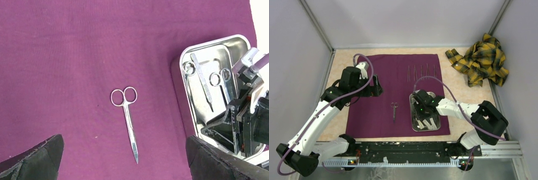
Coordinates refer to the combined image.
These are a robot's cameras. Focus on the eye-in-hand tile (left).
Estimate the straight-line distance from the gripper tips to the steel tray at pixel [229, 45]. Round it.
38 centimeters away.
